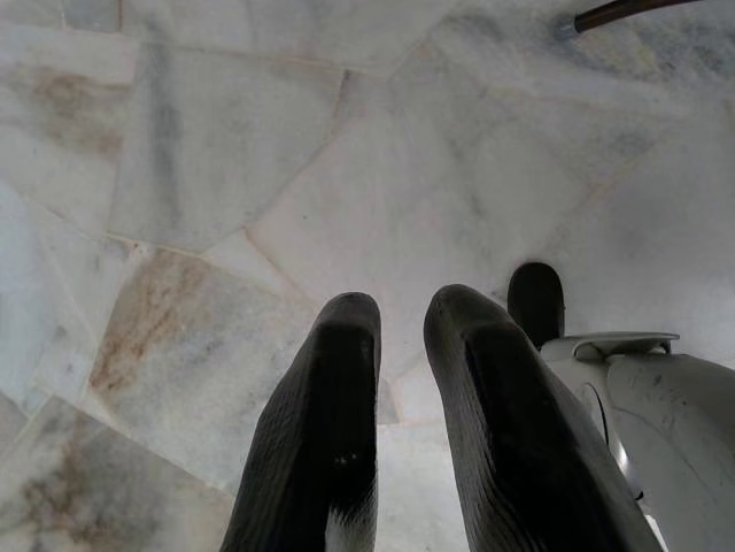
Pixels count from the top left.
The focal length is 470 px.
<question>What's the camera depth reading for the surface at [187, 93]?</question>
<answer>Roughly 0.73 m.</answer>
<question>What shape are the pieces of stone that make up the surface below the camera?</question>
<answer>The pieces are irregular polygons of differing forms.</answer>
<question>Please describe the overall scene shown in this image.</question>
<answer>The image looks down on a pale, marble-like floor with grey veining and rust-brown patches. Two dark, ridged gripper fingers extend upward from the bottom edge. A whitish, scuffed object with a dark rounded part beside it is at the lower right, and a thin brown, curved item enters at the upper right.</answer>
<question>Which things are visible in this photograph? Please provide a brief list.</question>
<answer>Two black gripper fingers, stone floor, whitish object, dark rounded part, thin brown rod-like item</answer>
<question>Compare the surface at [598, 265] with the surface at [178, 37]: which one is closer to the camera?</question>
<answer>It's the surface at [598, 265].</answer>
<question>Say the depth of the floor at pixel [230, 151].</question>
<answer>It's 0.71 m away.</answer>
